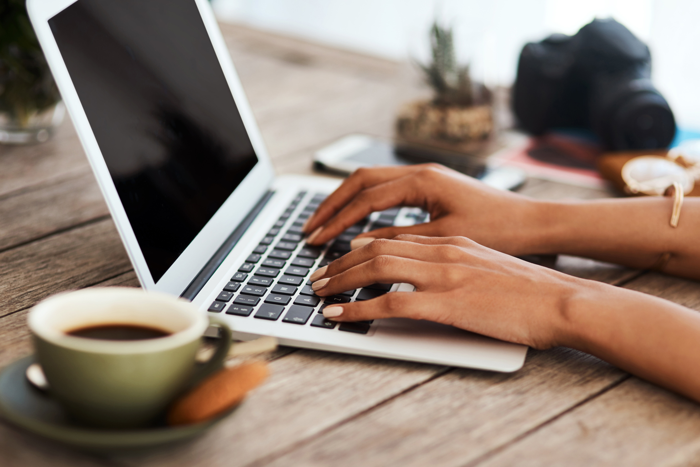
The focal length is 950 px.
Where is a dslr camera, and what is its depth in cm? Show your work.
Position in the image: (594, 87)
Endpoints: (518, 64), (672, 114)
Size in pixels = √((672 − 518)² + (114 − 64)²) = 162 px
Physical size ≈ 15.1 cm
Depth = focal length × physical size ÷ size in pixels = 950 × 15.1 ÷ 162 = 88.5 cm
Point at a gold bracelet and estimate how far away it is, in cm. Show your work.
Position in the image: (672, 222)
Endpoints: (659, 272), (680, 183)
Size in pixels = √((680 − 659)² + (272 − 183)²) = 91 px
Physical size ≈ 6.4 cm
Depth = focal length × physical size ÷ size in pixels = 950 × 6.4 ÷ 91 = 66.8 cm
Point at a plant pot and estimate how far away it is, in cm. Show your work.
Position in the image: (446, 126)
Endpoints: (396, 121), (493, 130)
Size in pixels = √((493 − 396)² + (130 − 121)²) = 97 px
Physical size ≈ 9.2 cm
Depth = focal length × physical size ÷ size in pixels = 950 × 9.2 ÷ 97 = 90.1 cm
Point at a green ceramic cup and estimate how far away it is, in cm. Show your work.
Position in the image: (120, 363)
Endpoints: (37, 353), (226, 354)
Size in pixels = √((226 − 37)² + (354 − 353)²) = 189 px
Physical size ≈ 9.6 cm
Depth = focal length × physical size ÷ size in pixels = 950 × 9.6 ÷ 189 = 48.3 cm
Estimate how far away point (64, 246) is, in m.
0.70
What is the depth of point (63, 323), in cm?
49.2
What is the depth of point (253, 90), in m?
1.03
